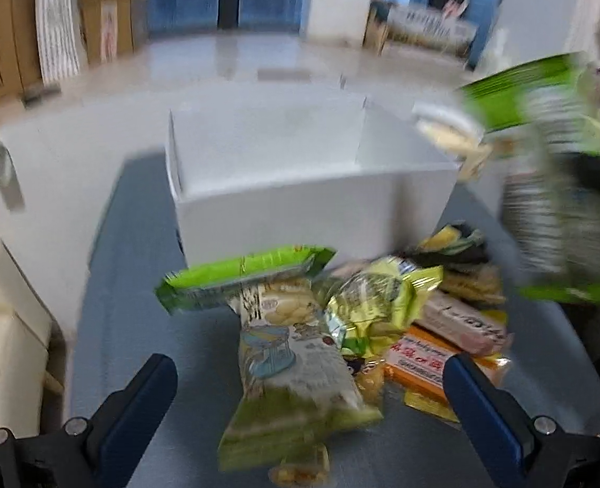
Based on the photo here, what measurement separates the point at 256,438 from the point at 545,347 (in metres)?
0.348

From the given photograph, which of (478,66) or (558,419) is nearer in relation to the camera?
(558,419)

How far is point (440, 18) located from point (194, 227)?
882 mm

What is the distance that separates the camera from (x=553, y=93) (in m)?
0.116

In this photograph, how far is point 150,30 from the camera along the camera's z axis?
0.766 m

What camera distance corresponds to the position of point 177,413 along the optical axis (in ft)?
0.720

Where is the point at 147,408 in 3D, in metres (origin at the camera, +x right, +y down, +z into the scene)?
(-0.047, 0.049, 0.081)

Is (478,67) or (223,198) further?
(478,67)

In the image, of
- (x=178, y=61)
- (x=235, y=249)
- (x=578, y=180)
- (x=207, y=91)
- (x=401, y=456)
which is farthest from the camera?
(x=178, y=61)

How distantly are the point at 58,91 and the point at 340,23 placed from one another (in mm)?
699

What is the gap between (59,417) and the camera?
64.2cm

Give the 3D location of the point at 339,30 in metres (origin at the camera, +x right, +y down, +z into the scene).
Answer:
(0.100, -0.581, 0.738)

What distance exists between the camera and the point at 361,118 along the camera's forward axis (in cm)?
45.8

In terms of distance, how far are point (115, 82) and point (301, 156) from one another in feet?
1.177

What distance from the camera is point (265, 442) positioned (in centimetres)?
11.9

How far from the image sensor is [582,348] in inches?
11.07

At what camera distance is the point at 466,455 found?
20.4cm

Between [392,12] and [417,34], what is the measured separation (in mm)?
100

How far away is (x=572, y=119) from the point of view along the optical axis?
0.113m

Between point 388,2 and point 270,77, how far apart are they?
484mm

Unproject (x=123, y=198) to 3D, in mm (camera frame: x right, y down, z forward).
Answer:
(-249, -66, 406)

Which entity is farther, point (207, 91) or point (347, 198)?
point (207, 91)

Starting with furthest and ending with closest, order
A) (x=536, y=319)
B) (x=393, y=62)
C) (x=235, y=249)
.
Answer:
(x=393, y=62)
(x=536, y=319)
(x=235, y=249)
